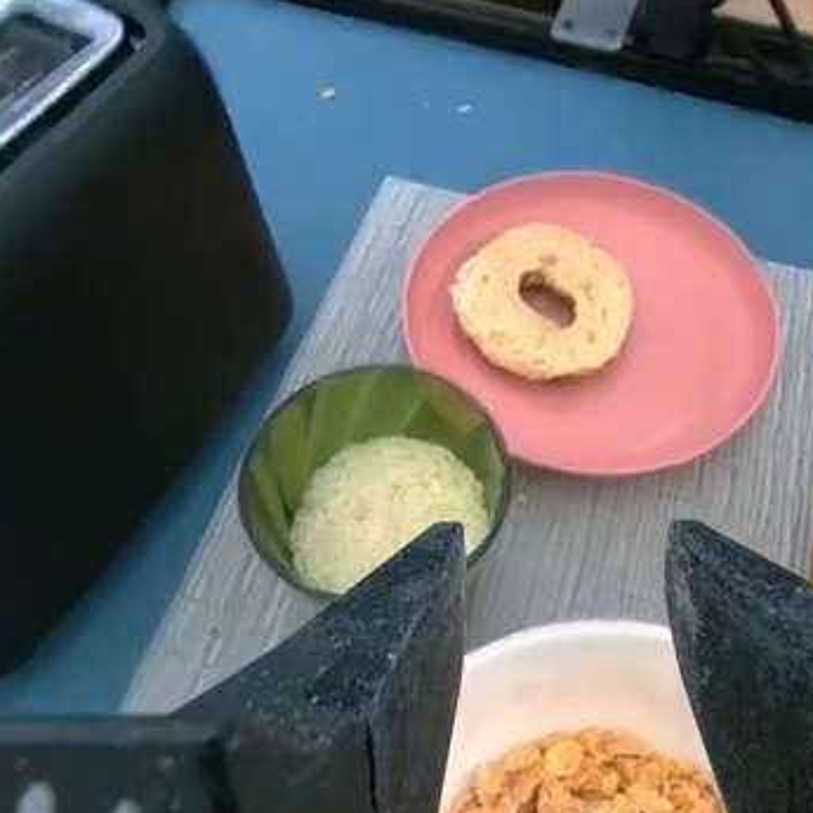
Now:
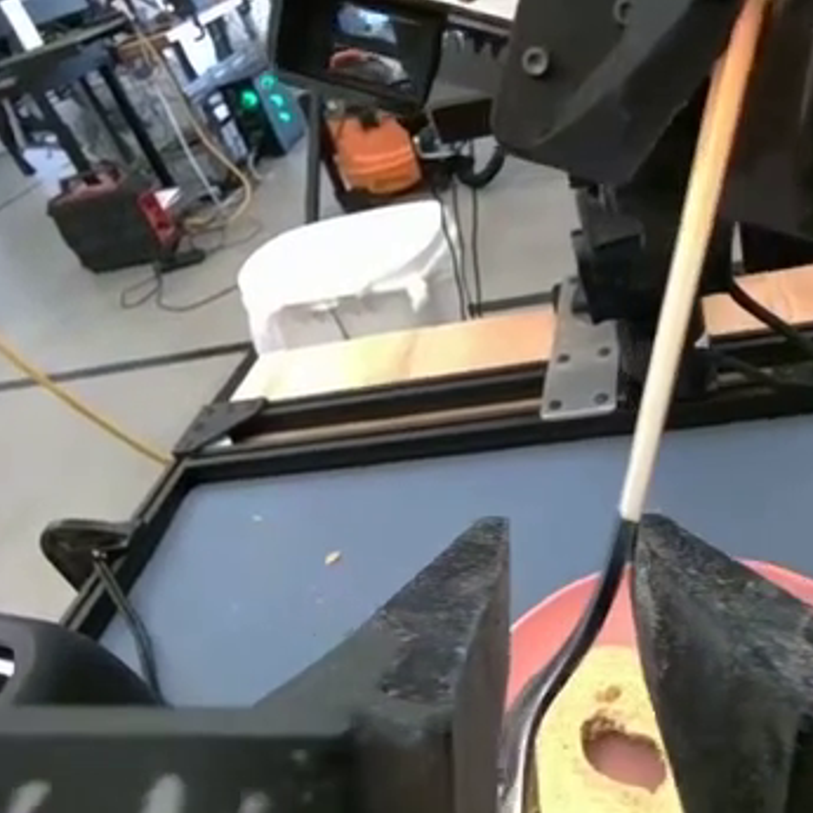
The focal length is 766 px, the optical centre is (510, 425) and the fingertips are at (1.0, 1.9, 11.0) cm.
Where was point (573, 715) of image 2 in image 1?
[517, 265]
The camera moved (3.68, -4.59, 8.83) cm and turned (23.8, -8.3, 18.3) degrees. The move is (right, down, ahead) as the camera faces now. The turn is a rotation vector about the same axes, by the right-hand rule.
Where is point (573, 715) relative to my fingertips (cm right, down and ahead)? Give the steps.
Match in image 1: (517, 265)
Lens distortion: small
Corrected for the turn = (517, 265) rotated by (-23.8, 8.3, -18.3) degrees = (629, 571)
Parallax in y = 571 − 715 = -144 px
Pixels from centre = 571 − 425 = 146 px
Depth = (focal length × move down − pixels from centre × move ahead) / parallax = (766 × (-4.59) − 146 × 8.83) / (-144) = (-3515.94 − 1289.18) / (-144) = -4805.12 / (-144) = 33.4 cm
Right of the camera = (x − centre x) × depth / focal length = (573 − 510) × 33.4 / 766 = 2.7 cm
Down from the camera = (y − centre y) × depth / focal length = (715 − 425) × 33.4 / 766 = 12.6 cm
From the fingertips = (right, down, depth) − fingertips = (2.7, 12.6, 33.4) − (1.0, 1.9, 11.0) = (1.7, 10.7, 22.4) cm
Is that point where the fingertips would close? no
